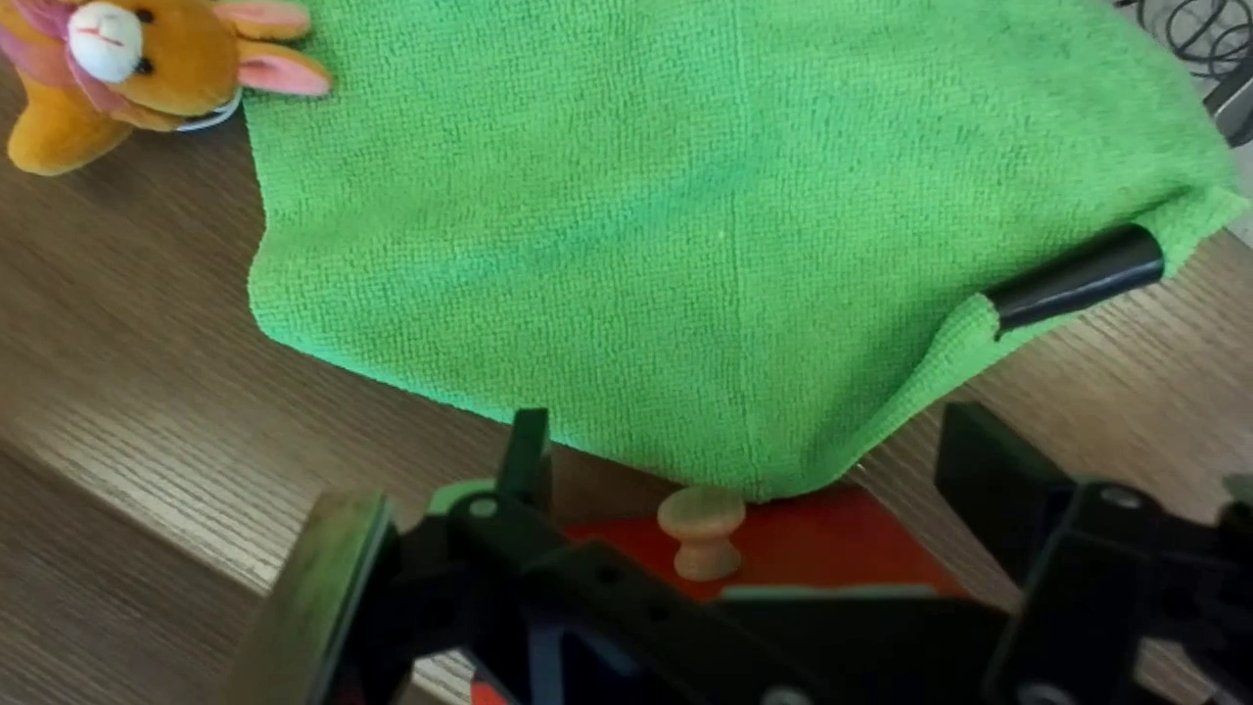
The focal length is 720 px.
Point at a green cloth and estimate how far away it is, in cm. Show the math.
Location: (626, 255)
Endpoints: (259, 249), (1191, 249)
Size in the image = 1191 - 259 = 932 px
Actual size ≈ 26.9 cm
Depth = focal length × actual size / size in the image = 720 × 26.9 / 932 = 20.8 cm
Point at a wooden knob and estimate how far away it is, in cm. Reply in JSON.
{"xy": [702, 534], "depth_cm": 19.0}
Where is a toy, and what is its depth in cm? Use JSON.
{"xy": [166, 65], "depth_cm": 19.1}
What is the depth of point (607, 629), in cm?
8.2
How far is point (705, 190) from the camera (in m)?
0.213
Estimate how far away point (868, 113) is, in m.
0.207
